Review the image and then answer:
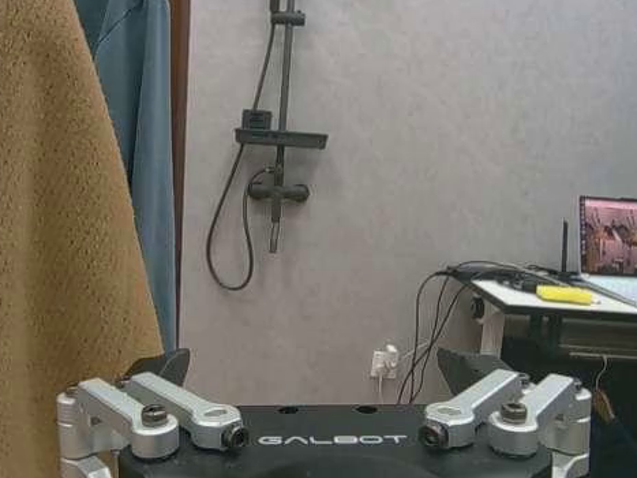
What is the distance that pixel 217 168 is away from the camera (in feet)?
5.63

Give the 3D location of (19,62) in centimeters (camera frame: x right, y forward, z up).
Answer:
(-16.0, 27.5, 9.5)

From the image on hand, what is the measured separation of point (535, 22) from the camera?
1708mm

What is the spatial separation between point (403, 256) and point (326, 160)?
399 mm

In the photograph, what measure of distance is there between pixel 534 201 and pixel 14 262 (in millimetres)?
1734

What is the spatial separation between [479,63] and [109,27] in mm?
1492

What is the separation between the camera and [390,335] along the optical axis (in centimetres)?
180.8

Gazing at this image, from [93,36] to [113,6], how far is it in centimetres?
3.4

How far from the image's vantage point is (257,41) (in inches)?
66.03

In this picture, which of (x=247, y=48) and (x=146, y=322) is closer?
(x=146, y=322)

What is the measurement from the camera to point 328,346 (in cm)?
180.4

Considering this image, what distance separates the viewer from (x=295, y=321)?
5.869 ft

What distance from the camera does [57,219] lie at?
29.7 centimetres

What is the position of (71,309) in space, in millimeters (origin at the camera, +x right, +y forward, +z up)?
(-143, 302, -41)

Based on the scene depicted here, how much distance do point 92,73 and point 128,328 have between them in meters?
0.16

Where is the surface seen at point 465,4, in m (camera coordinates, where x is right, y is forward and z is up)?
(0.459, 1.691, 0.732)

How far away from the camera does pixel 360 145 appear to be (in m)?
1.73

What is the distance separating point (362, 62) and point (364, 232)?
54.2 centimetres

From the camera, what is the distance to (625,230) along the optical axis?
1596mm

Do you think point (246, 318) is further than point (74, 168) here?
Yes
